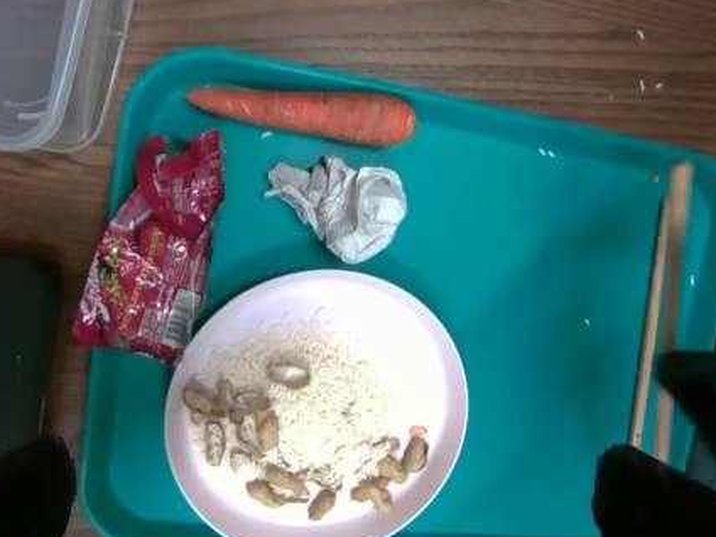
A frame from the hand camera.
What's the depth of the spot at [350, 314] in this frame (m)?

Close to 0.34 meters.

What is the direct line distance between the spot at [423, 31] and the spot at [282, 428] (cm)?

Just about 26 centimeters.

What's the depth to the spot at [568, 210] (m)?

0.37 meters.

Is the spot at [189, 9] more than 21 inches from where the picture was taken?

Nope

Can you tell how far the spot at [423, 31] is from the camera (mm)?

That's 337 millimeters.

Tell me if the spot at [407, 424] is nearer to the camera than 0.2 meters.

Nope

